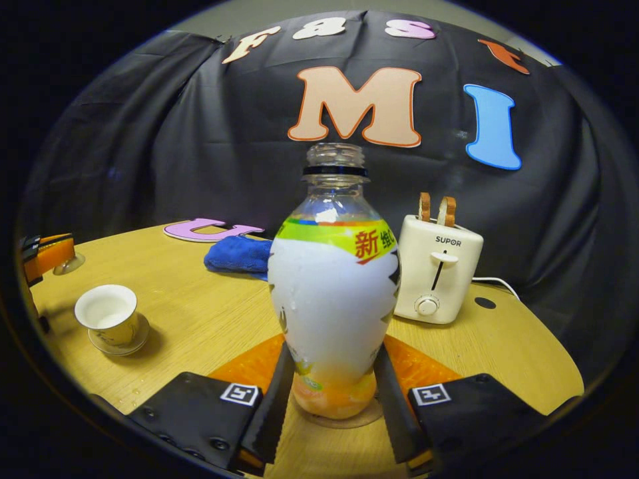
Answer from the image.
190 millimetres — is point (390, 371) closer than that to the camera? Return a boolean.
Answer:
True
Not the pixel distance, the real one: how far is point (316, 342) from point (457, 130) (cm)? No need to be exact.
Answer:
It's about 61 centimetres.
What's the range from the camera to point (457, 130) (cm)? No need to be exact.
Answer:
I'd estimate 40 centimetres.
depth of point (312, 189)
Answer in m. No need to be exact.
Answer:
About 0.09 metres from the camera.
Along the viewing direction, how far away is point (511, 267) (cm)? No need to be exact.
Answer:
About 39 centimetres.
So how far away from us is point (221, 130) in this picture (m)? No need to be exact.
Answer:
The camera is 0.72 metres from point (221, 130).
